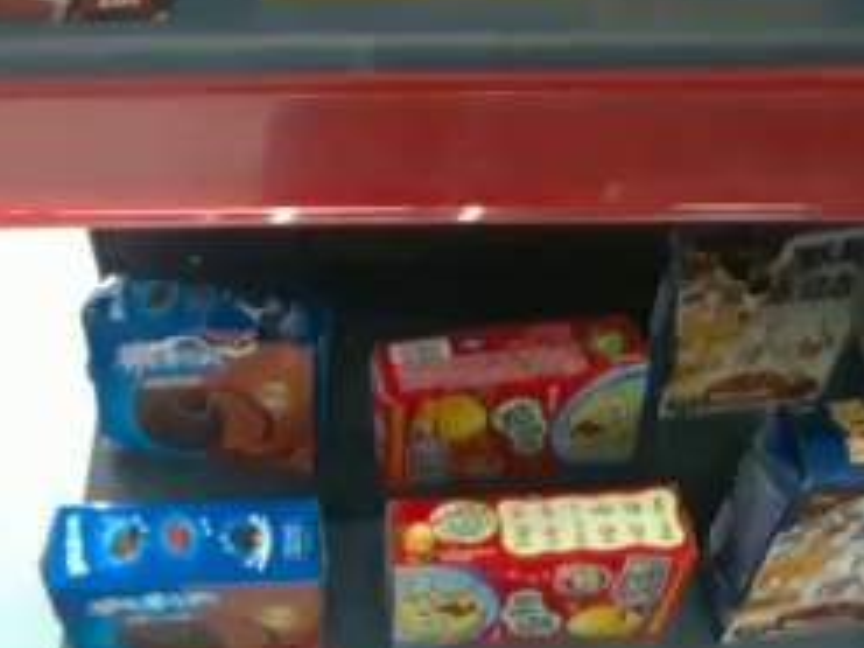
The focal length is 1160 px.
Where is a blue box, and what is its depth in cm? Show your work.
Location: (183, 579)
Edges: (47, 586), (320, 579)
Size in the image = √((320 - 47)² + (586 - 579)²) = 273 px
True size ≈ 12.3 cm
Distance = focal length · true size / size in the image = 1160 · 12.3 / 273 = 52.3 cm
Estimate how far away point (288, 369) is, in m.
0.619
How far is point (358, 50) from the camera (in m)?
0.268
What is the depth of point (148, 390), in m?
0.637
